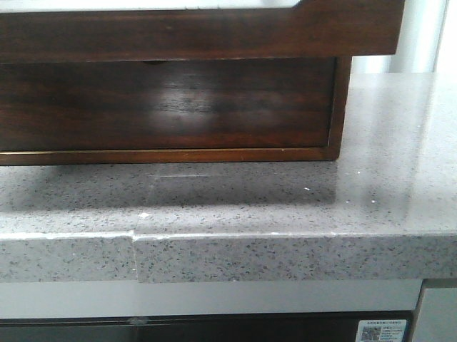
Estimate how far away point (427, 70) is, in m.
0.817
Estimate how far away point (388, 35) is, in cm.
20.8
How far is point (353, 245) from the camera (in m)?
0.240
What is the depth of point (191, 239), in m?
0.237
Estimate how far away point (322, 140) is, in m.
0.338
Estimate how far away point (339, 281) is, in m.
0.280
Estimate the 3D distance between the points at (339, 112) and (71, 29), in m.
0.232
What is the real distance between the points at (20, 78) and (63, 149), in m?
0.072
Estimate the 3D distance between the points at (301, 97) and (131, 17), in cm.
17.5
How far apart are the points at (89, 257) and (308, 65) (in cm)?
23.9
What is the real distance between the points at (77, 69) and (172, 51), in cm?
14.9
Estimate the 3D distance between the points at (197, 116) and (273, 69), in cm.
8.1
